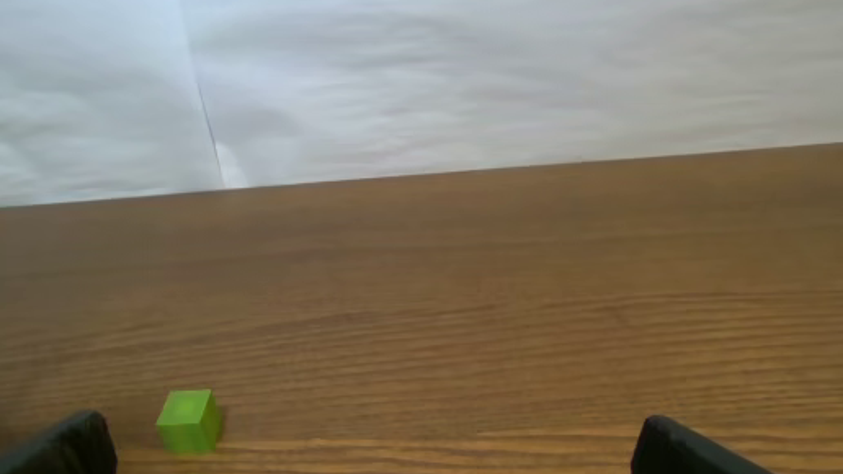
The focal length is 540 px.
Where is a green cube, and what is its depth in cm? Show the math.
Position in the image: (188, 422)
Edge pixels: (157, 421), (221, 421)
Size in the image = 221 - 157 = 64 px
Real size ≈ 3.6 cm
Depth = focal length · real size / size in the image = 540 · 3.6 / 64 = 30.4 cm
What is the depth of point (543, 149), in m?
0.613
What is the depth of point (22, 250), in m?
0.573
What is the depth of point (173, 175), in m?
0.652
